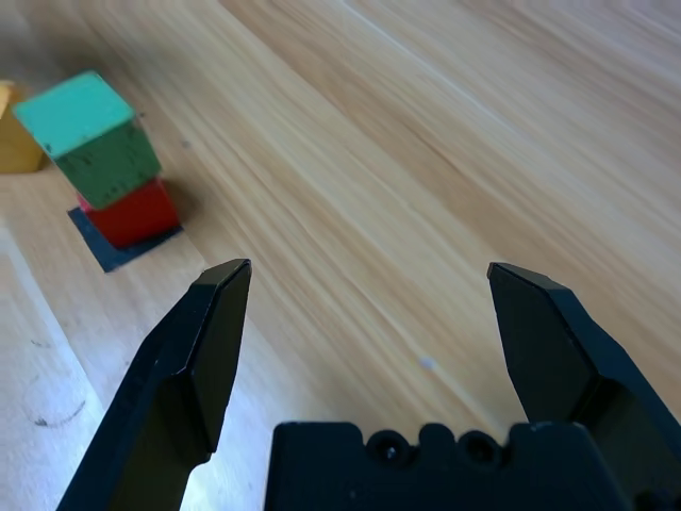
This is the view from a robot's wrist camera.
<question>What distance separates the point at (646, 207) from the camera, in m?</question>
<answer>0.25 metres</answer>
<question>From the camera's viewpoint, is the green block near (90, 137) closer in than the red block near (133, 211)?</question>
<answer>yes</answer>
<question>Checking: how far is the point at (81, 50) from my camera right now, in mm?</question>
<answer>327 millimetres</answer>
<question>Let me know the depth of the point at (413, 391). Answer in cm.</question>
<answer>20 centimetres</answer>
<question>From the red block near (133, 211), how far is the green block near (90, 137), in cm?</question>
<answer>5 centimetres</answer>
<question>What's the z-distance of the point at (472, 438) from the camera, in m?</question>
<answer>0.06 metres</answer>
